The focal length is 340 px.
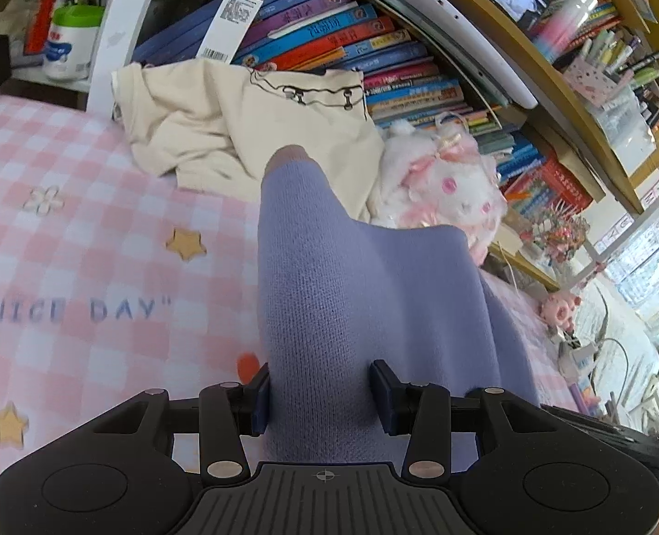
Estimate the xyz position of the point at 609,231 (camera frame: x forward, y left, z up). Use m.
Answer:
(0.615, -0.664, 0.096)

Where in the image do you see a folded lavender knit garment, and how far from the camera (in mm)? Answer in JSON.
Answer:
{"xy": [349, 300], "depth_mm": 145}

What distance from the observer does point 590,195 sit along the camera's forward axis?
575mm

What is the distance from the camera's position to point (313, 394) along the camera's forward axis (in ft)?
0.401

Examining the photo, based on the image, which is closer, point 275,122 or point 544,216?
point 275,122

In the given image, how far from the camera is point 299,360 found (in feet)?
0.417

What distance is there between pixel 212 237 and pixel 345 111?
23.0 cm

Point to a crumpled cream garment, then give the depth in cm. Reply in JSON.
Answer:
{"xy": [233, 111], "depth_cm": 31.8}

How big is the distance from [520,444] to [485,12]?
0.420 meters

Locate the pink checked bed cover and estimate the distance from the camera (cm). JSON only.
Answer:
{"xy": [72, 244], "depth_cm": 20.9}

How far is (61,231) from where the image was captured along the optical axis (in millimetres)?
209

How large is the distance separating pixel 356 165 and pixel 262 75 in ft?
0.519

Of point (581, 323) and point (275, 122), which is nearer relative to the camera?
point (275, 122)

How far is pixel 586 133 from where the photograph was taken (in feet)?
1.362

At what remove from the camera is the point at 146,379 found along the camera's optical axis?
185 millimetres

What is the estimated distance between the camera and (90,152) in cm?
27.2

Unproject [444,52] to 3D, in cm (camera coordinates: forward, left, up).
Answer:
(35.1, -14.1, 26.9)

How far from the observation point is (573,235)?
593 millimetres

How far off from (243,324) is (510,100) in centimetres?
42.3

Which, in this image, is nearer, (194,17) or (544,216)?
(194,17)
